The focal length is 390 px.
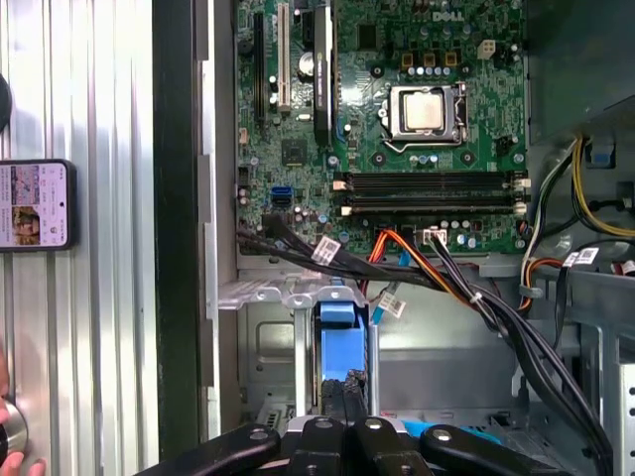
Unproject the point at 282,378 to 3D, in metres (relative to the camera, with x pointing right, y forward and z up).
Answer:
(-0.031, 0.346, -0.120)

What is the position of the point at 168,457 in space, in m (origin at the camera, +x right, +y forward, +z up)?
(-0.068, 0.176, -0.098)

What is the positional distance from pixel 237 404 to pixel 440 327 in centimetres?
18.6

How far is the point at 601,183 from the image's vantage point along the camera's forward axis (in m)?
0.340

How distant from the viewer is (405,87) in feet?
1.078

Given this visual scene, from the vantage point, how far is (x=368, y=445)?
0.100 metres

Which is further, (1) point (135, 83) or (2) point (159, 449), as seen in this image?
(1) point (135, 83)

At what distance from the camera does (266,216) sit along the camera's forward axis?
0.294m

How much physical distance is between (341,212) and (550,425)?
0.769 ft

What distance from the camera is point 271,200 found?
32.8 cm

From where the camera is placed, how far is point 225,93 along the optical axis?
30.9 cm

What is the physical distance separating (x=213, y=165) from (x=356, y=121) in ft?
0.598

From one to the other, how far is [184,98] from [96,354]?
28.0 centimetres

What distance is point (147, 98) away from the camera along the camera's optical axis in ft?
1.145

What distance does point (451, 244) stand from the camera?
33.0 centimetres

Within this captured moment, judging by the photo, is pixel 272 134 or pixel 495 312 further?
pixel 272 134

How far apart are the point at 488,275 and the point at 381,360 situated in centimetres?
11.9

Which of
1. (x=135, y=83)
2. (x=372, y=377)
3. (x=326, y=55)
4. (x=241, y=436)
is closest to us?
(x=241, y=436)

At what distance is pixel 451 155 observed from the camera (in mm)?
331

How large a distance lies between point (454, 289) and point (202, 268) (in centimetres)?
18.1

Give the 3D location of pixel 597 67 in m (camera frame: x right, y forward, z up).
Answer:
(0.184, 0.255, 0.115)

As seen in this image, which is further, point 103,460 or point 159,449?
point 103,460

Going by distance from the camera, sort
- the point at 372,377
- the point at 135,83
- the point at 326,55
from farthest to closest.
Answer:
the point at 135,83 → the point at 326,55 → the point at 372,377
